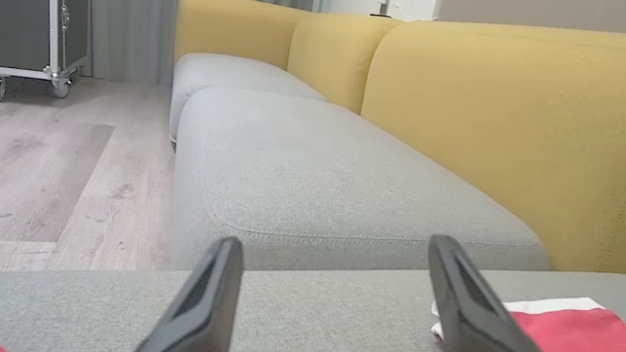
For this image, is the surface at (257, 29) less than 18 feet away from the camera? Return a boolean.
True

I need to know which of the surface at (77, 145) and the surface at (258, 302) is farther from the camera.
The surface at (77, 145).

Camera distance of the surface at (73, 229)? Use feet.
4.0 feet.

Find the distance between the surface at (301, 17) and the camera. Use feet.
9.0 feet.

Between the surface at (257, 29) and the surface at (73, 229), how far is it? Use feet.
5.8 feet.

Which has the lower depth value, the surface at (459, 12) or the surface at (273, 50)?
The surface at (459, 12).

